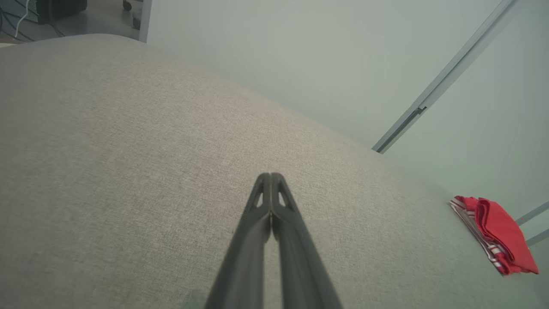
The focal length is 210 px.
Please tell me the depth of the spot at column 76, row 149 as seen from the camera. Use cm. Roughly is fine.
18 cm

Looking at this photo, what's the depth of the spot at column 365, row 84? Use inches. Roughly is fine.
29 in

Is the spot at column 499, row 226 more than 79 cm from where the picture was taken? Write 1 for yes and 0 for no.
0

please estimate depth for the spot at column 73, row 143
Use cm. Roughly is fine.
19 cm

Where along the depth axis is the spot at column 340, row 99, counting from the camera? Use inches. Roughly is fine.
30 in

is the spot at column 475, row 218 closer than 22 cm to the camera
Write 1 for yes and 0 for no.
0

